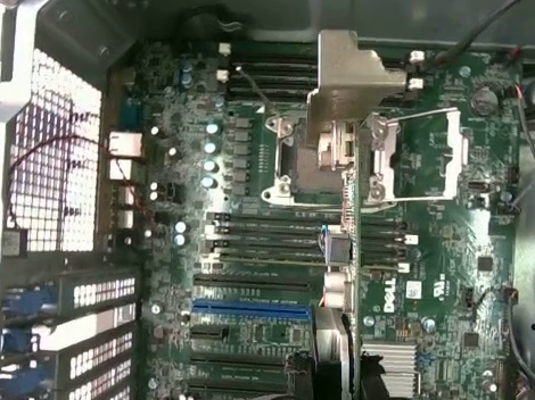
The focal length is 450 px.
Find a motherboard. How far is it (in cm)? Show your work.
Pixel: (282, 214)
Opposite edges: (127, 234), (513, 236)
Apparent size = √((513 − 127)² + (236 − 234)²) = 386 px
Physical size ≈ 29.5 cm
Distance = focal length × physical size / apparent size = 450 × 29.5 / 386 = 34.4 cm
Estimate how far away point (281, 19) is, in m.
0.322
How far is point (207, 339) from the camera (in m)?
0.341
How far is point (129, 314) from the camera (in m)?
0.332
